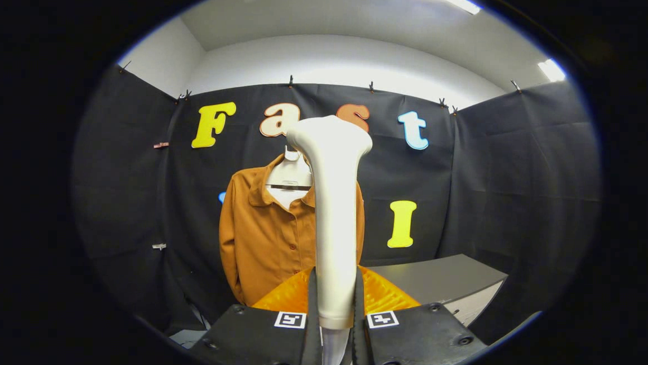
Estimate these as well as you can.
For this image, is the spot at 458,151 less than 1300 mm away from the camera?
a) No
b) Yes
b
Give me the range from the camera to the spot at 195,230.
a) 814 mm
b) 566 mm
a
Where along the depth axis is the spot at 333,102, counting from the camera?
a) 945 mm
b) 590 mm
a
Find the depth of the spot at 207,282.
a) 800 mm
b) 1159 mm
a
Camera distance of the spot at 325,299?
a) 142 mm
b) 205 mm
c) 98 mm
c
How much distance separates the camera from the spot at 429,222?
a) 926 mm
b) 1847 mm
c) 3684 mm
d) 464 mm
a
